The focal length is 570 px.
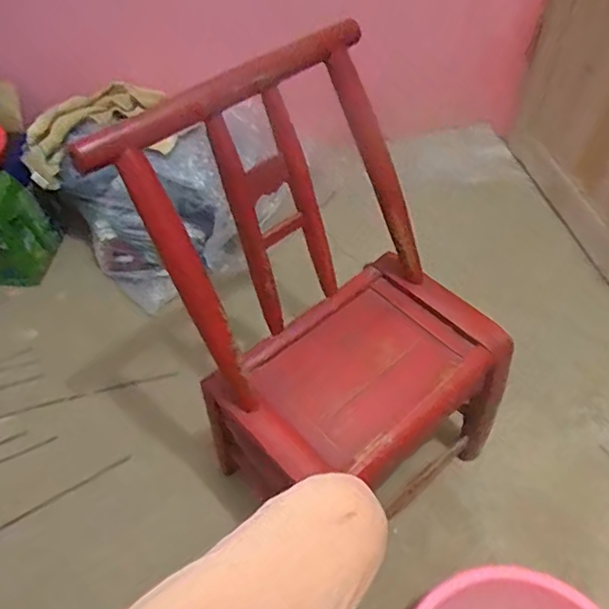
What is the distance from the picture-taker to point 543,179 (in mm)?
1412

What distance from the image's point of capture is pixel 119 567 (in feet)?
3.178

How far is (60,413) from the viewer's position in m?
1.047

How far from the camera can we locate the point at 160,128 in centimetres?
61.0

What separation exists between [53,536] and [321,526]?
0.653 meters

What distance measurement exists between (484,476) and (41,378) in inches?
33.86

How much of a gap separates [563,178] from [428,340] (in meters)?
0.761

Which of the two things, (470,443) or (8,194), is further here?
(8,194)

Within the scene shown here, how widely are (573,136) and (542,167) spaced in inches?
4.28

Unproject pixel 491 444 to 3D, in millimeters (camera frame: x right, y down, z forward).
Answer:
(354, 265, 1069)

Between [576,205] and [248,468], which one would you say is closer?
[248,468]

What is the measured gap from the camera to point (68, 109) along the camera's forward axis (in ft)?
3.772

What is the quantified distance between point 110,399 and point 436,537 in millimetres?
619

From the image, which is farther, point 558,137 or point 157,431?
point 558,137

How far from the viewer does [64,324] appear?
3.879ft

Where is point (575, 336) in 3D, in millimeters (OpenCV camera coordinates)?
(576, 68, 1192)

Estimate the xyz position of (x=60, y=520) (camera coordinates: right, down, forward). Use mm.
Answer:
(-406, 359, 955)

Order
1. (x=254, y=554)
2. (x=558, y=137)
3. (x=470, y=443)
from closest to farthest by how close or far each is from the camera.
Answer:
1. (x=254, y=554)
2. (x=470, y=443)
3. (x=558, y=137)

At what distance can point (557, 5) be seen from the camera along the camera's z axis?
1278mm

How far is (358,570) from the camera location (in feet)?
1.650

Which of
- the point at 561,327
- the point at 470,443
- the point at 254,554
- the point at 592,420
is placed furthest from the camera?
the point at 561,327

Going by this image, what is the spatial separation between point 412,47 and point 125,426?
3.348 feet

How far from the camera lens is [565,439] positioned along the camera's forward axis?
1.047 metres
